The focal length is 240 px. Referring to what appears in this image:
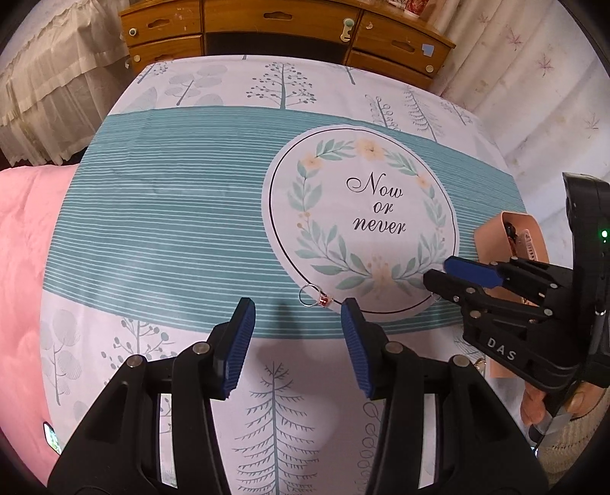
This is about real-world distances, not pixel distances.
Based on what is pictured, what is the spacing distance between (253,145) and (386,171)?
5.35 inches

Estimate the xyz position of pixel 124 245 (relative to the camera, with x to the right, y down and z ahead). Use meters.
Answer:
(-0.146, 0.005, 0.157)

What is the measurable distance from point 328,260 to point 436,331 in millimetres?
120

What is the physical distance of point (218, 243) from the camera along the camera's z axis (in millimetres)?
172

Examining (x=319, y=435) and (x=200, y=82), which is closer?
(x=319, y=435)

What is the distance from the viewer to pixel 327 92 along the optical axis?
0.859ft

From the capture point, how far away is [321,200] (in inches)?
7.79

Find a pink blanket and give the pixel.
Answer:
(23, 266)

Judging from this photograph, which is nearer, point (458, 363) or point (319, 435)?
point (458, 363)

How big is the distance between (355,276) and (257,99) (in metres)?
0.224

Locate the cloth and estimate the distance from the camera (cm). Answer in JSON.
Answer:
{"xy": [171, 213], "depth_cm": 17.4}

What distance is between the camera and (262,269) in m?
0.170

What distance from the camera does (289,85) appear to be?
0.256 metres

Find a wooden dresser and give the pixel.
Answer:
[282,30]

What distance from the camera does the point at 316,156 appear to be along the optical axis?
0.709ft

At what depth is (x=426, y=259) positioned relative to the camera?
0.637 feet

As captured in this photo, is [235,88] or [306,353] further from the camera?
[235,88]

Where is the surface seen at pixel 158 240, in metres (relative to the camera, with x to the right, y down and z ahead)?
(-0.114, 0.000, 0.165)

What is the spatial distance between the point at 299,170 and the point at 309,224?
0.176 feet

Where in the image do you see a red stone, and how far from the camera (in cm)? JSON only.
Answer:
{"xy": [324, 300], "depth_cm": 16.8}

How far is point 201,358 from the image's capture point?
0.071 metres
